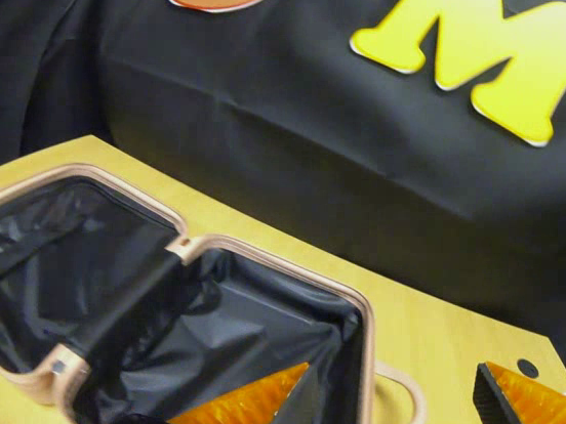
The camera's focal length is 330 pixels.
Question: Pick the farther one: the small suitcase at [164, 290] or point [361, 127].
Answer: Point [361, 127].

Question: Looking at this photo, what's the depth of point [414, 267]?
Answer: Approximately 48.6 centimetres.

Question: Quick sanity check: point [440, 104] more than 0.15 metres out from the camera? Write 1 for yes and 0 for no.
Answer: 1

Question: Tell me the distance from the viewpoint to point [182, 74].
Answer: Approximately 47.4 centimetres.

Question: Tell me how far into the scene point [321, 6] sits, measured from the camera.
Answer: Approximately 38.2 centimetres.

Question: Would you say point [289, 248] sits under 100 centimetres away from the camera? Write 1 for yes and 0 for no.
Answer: 1

